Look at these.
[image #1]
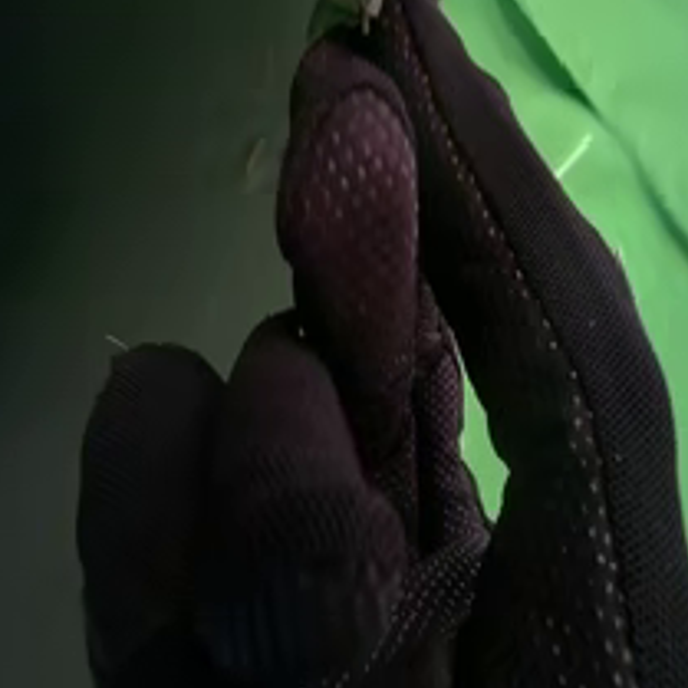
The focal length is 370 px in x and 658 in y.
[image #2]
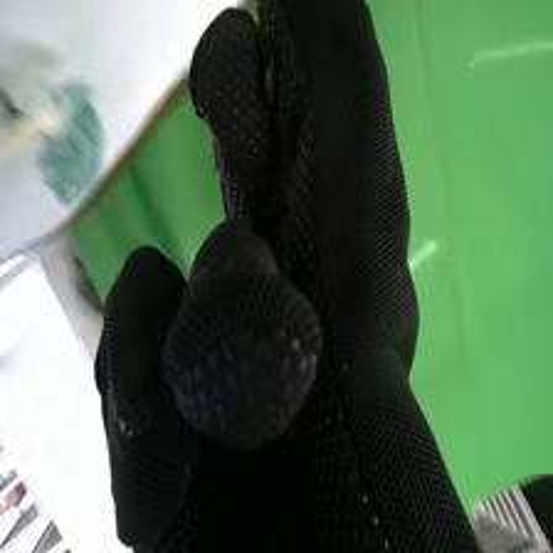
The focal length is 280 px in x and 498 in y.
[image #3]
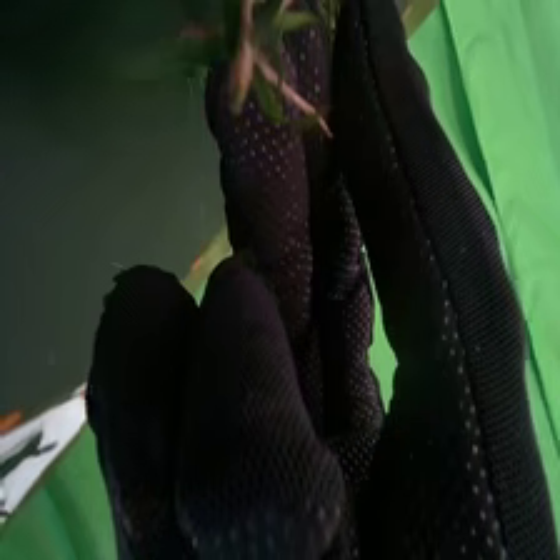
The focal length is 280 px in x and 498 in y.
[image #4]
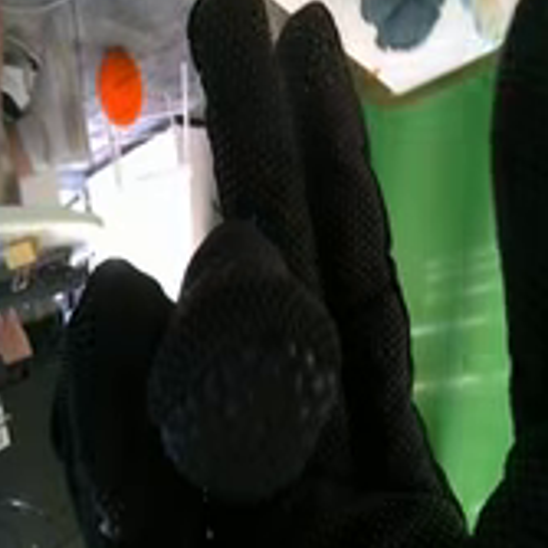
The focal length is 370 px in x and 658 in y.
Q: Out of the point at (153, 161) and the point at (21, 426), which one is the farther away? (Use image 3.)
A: The point at (21, 426)
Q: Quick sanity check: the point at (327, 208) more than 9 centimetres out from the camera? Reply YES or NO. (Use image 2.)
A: NO
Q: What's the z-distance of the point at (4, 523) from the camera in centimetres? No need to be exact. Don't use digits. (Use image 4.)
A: Forty-eight centimetres
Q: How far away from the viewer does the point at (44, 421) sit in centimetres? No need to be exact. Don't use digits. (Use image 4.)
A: Fifty-three centimetres
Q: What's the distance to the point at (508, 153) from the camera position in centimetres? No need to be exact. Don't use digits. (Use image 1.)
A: Seven centimetres
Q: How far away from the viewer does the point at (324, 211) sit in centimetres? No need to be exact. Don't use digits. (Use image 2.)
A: Seven centimetres
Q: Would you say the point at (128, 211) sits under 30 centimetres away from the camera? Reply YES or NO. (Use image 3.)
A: YES
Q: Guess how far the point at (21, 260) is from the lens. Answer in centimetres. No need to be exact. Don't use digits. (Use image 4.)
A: Fifty centimetres
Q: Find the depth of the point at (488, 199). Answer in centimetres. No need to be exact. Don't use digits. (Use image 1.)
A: Six centimetres
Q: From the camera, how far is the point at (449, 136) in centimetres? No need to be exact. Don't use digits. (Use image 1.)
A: Seven centimetres
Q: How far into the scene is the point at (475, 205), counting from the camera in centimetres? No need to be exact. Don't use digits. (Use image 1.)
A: Seven centimetres
